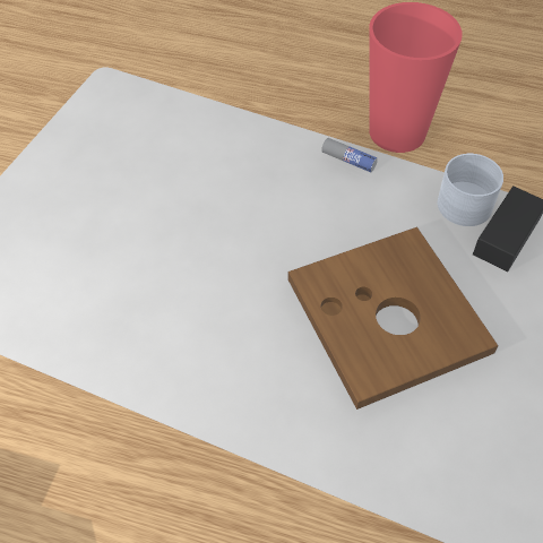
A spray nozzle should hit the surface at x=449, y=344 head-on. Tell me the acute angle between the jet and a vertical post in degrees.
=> 0°
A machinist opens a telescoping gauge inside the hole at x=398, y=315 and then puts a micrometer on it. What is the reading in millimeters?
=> 34 millimeters
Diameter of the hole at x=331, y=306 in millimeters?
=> 17 millimeters
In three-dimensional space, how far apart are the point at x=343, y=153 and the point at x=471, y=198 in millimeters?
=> 126 millimeters
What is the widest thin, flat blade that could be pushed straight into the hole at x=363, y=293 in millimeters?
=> 13 millimeters
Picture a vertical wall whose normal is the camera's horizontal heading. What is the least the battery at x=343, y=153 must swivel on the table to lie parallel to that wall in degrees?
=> 31°
